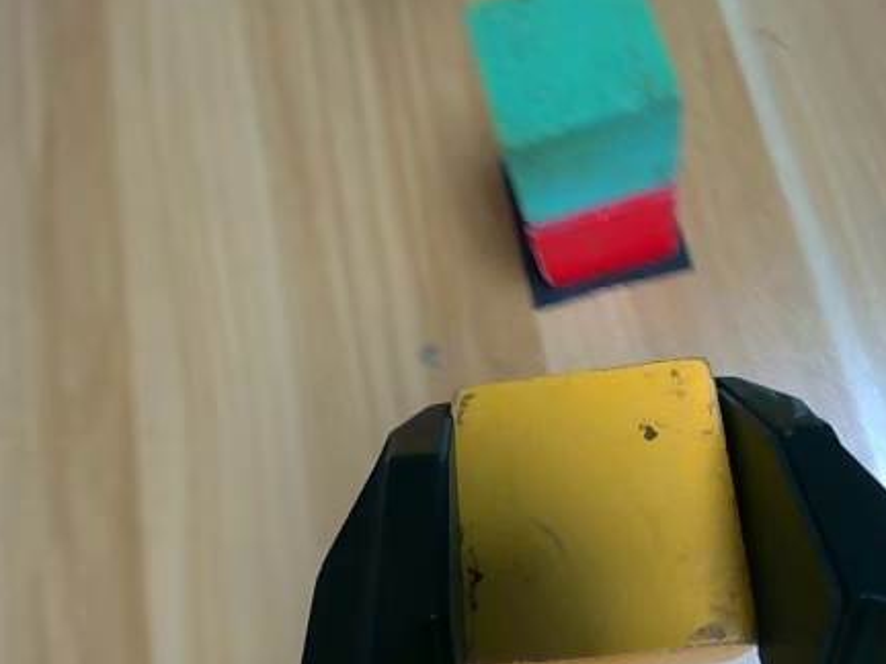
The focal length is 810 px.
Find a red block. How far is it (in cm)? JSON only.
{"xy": [632, 232], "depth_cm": 22.4}
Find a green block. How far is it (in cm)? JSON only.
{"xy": [577, 76], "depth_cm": 17.5}
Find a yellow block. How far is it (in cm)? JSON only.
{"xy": [595, 496], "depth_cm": 10.8}
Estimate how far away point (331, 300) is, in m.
0.263
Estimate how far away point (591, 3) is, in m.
0.179
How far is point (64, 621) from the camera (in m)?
0.253
